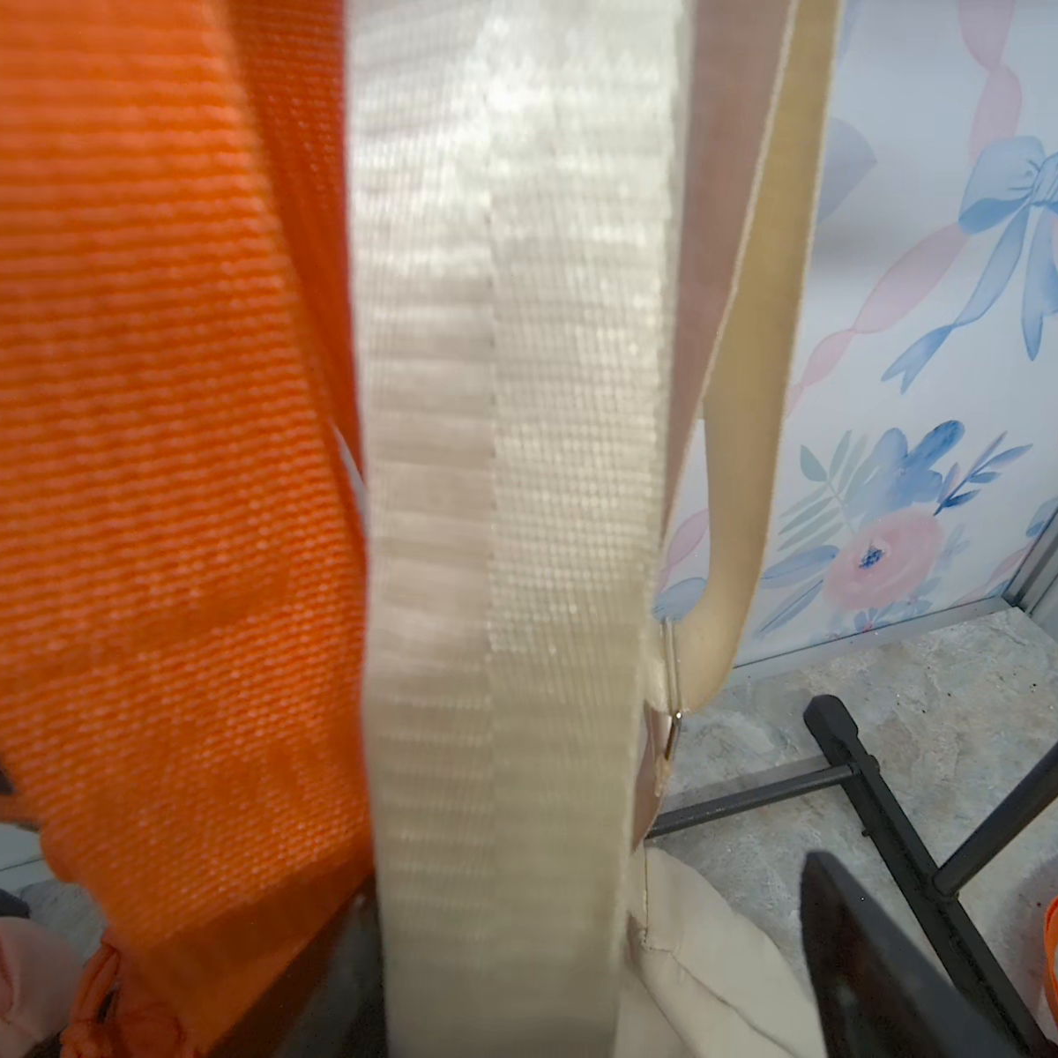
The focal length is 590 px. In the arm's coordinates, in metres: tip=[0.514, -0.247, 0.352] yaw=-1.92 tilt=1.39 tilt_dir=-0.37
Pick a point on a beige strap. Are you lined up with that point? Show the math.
Beige strap: pixel (515, 104)
Going straight down, the gripper lands at: (612, 873)
Offset right in the picture ≈ -0.017 m
Offset up in the picture ≈ 0.015 m
Picture right, in the arm's axes = (cos(yaw), sin(yaw)) = (cos(-1.92), sin(-1.92)) = (-0.342, -0.940)
Picture up, in the arm's axes = (-sin(yaw), cos(yaw)) = (0.940, -0.342)
Move = offset right × picture right + offset up × picture up = -0.017 × (-0.342, -0.940) + 0.015 × (0.940, -0.342) = (0.020, 0.011) m
Goal = tip + move = (0.514, -0.247) + (0.020, 0.011) = (0.534, -0.236) m
Distance to move = √(0.020² + 0.011²) = 0.023 m
Lined up (within 0.02 m)? 0.023 ≥ 0.02, so no
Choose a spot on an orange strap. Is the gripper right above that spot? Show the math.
Orange strap: pixel (74, 556)
Going straight down, the gripper lands at: (612, 873)
Offset right in the picture ≈ -0.057 m
Offset up in the picture ≈ -0.001 m
Picture right, in the arm's axes = (cos(yaw), sin(yaw)) = (cos(-1.92), sin(-1.92)) = (-0.342, -0.940)
Picture up, in the arm's axes = (-sin(yaw), cos(yaw)) = (0.940, -0.342)
Move = offset right × picture right + offset up × picture up = -0.057 × (-0.342, -0.940) + (-0.001) × (0.940, -0.342) = (0.019, 0.054) m
Goal = tip + move = (0.514, -0.247) + (0.019, 0.054) = (0.533, -0.193) m
Distance to move = √(0.019² + 0.054²) = 0.057 m
Lined up (within 0.02 m)? 0.057 ≥ 0.02, so no
